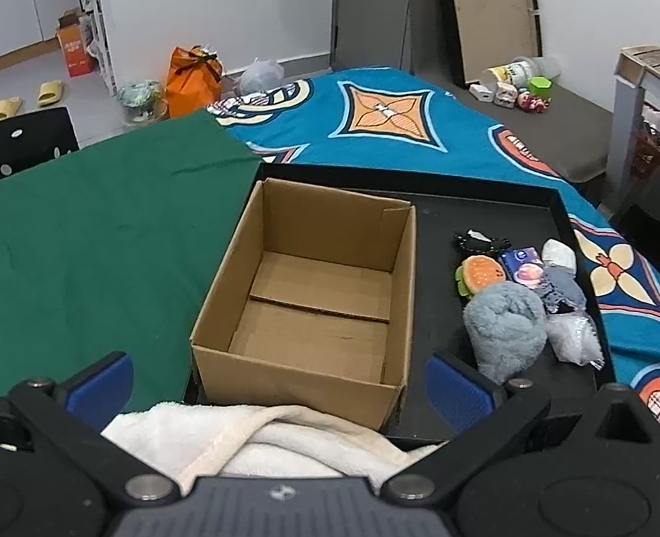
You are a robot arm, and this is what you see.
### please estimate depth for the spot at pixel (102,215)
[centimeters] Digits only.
54.0

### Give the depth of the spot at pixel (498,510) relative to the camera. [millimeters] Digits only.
55

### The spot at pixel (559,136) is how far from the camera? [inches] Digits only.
31.1

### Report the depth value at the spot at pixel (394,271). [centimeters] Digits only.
45.9

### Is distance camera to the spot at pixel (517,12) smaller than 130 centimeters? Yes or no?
Yes.

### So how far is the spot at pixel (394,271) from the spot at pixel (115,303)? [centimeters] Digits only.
30.0

